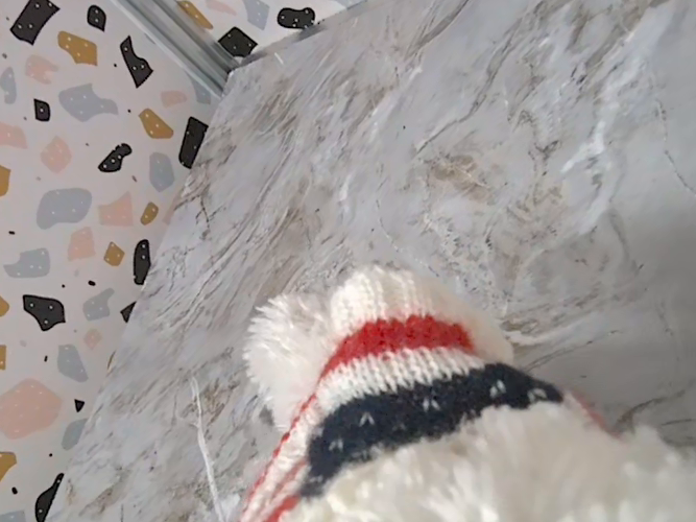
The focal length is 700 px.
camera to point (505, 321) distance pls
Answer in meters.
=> Approximately 0.385 m.
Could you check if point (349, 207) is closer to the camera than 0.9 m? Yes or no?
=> yes
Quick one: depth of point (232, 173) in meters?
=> Close to 0.697 m.
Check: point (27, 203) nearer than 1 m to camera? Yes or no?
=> yes
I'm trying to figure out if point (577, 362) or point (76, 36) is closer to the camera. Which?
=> Point (577, 362) is closest.
